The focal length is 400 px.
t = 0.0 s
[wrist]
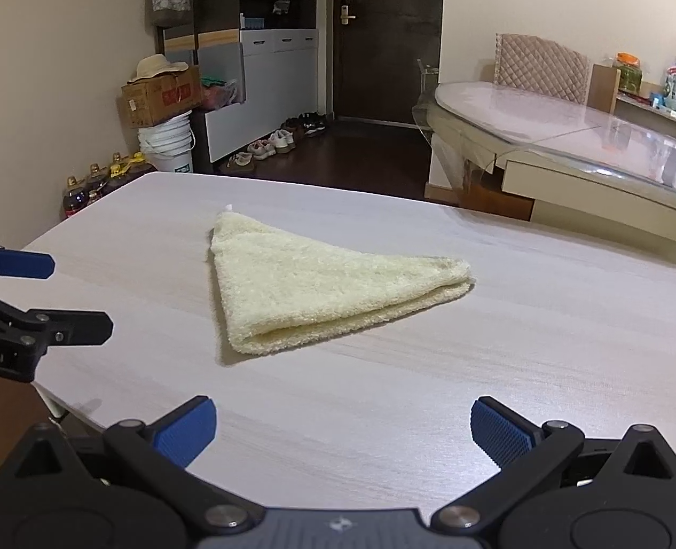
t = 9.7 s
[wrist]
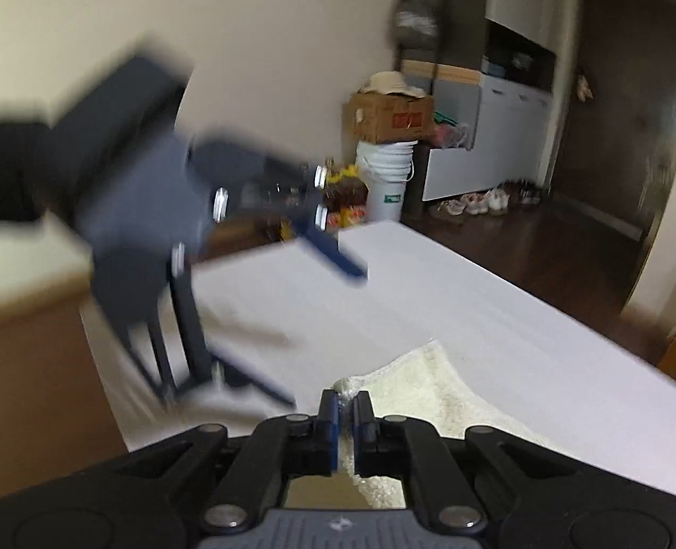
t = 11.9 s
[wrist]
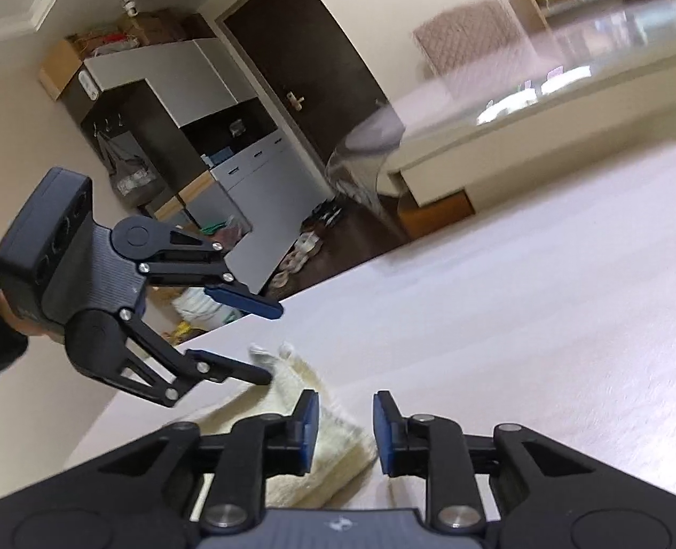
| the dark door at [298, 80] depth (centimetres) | 318 |
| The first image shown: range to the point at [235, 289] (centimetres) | 29 |
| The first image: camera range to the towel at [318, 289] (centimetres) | 29 |
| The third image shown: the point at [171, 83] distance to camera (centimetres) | 234 |
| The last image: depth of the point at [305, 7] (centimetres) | 277 |
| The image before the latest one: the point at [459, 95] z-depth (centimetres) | 217 |
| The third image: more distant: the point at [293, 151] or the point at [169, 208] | point at [293, 151] |
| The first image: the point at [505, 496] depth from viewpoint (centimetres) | 6 |
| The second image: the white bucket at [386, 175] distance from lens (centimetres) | 198 |
